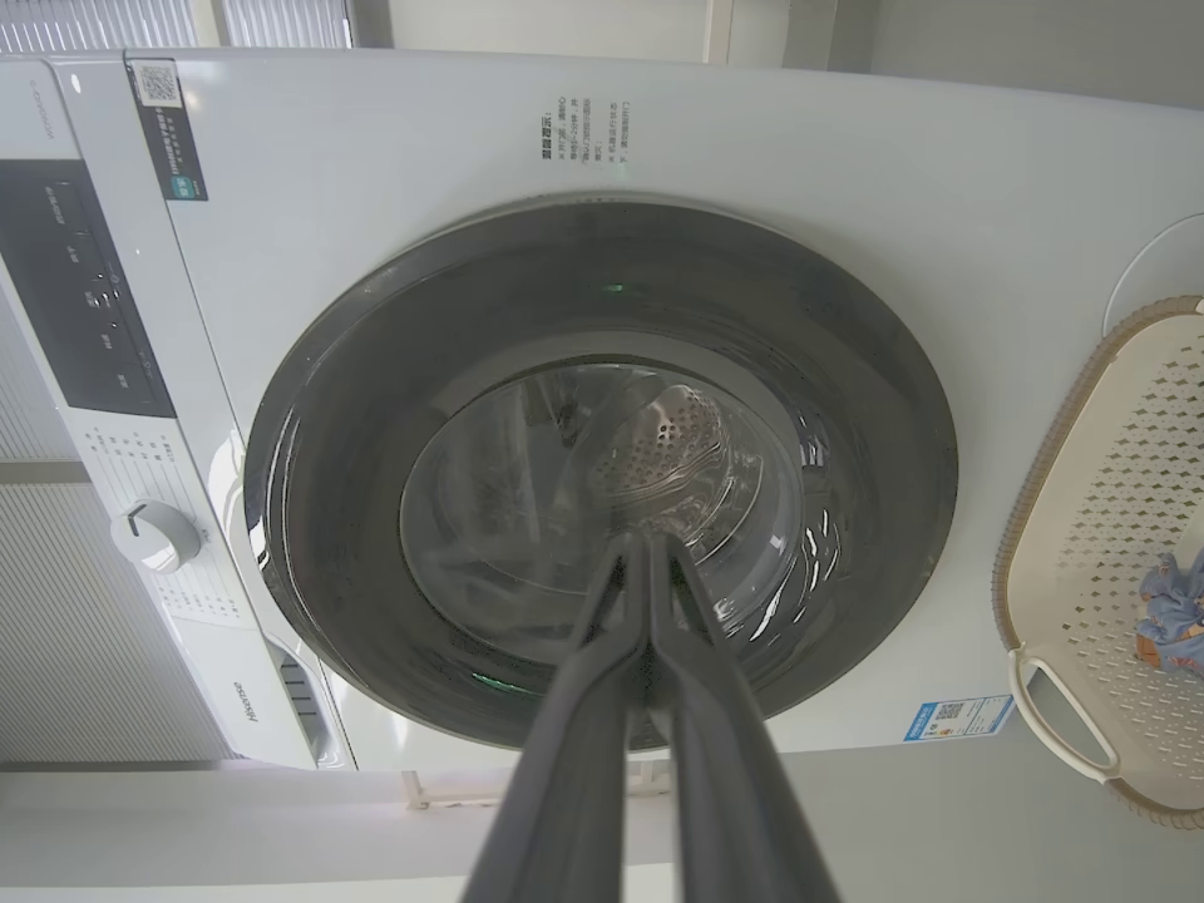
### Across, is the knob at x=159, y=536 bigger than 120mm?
no

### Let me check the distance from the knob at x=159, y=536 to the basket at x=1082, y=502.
about 0.686m

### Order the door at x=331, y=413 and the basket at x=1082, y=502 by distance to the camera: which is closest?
the door

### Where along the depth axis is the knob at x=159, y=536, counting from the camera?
about 0.432m

